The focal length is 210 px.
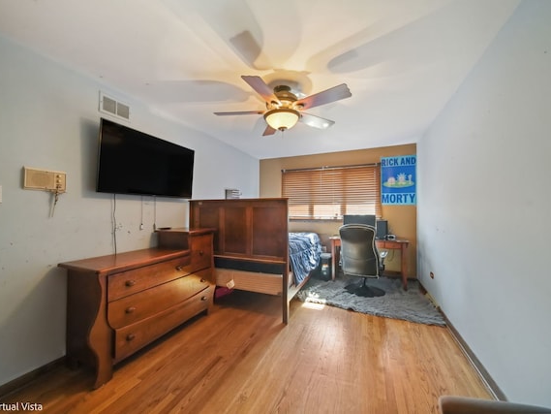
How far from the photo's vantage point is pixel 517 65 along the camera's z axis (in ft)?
3.73

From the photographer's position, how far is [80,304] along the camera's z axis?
1582mm

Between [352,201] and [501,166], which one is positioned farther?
[352,201]

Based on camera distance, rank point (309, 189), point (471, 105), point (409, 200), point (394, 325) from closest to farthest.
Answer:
point (471, 105), point (394, 325), point (409, 200), point (309, 189)

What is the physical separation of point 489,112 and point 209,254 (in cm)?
276

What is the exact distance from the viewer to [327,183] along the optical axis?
4.14m

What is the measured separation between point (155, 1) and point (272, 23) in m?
0.64

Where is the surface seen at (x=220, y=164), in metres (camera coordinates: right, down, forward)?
(-0.89, -0.70, 3.48)

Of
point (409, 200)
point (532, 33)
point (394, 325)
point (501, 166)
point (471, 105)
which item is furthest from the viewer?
point (409, 200)

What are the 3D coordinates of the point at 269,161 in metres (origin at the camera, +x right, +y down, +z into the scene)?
(-0.11, -1.00, 4.64)

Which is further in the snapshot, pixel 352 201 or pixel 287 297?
pixel 352 201

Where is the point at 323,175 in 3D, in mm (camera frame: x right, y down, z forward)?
(976, -619, 4181)

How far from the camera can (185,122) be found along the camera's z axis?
2.75m

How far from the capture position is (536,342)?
1.01 metres

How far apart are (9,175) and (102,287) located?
97 centimetres

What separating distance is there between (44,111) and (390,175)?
4274 millimetres

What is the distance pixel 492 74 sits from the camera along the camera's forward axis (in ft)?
4.48

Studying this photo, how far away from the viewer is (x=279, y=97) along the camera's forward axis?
1868mm

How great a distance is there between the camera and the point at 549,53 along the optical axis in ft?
3.07

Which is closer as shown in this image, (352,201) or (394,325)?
(394,325)

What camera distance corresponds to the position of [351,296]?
9.22 ft

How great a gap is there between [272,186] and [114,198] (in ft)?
9.73

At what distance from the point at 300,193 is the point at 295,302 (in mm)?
2228
